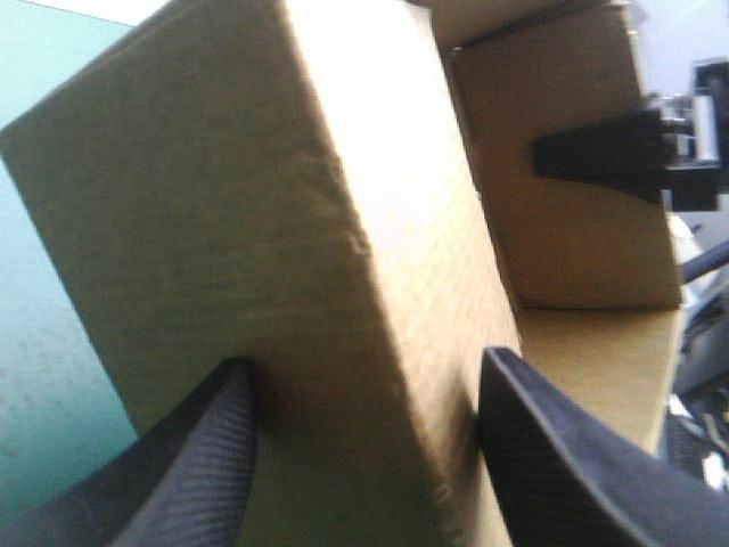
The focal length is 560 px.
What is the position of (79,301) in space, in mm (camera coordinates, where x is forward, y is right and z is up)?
(138, -68, -14)

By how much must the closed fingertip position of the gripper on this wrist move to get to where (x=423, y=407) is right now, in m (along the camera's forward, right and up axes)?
(-0.018, 0.010, 0.002)

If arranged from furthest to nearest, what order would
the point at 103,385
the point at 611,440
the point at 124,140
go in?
the point at 103,385 > the point at 124,140 > the point at 611,440

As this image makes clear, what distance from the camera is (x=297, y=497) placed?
12.2cm

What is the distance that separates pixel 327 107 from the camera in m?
0.092

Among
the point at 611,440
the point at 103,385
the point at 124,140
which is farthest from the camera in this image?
the point at 103,385

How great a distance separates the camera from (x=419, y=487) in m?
0.103

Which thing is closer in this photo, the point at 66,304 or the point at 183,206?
the point at 183,206

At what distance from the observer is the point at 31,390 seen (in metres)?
0.312

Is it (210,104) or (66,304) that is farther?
(66,304)

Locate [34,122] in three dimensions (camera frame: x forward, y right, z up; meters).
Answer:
(0.122, -0.069, 0.026)

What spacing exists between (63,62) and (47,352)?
27.1cm

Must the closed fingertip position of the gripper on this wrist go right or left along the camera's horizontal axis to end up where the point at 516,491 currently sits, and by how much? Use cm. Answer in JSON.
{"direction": "right", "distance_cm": 2.5}

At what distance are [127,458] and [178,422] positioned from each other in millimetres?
10

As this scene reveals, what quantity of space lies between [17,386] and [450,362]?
28.1cm

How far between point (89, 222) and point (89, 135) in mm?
21

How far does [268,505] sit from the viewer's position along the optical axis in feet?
0.421

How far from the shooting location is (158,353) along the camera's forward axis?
0.131m

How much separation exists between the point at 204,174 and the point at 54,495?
26.5cm

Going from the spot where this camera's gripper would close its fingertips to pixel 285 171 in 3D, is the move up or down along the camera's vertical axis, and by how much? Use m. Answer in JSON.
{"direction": "up", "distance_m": 0.044}

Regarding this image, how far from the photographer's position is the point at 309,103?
0.296ft

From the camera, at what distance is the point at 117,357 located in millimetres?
139

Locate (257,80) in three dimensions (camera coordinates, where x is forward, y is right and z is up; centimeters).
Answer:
(9.3, -1.7, 2.7)

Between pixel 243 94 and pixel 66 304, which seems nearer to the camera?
pixel 243 94

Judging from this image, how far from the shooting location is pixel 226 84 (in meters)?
0.096

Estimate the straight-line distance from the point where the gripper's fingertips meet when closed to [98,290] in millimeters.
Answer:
68
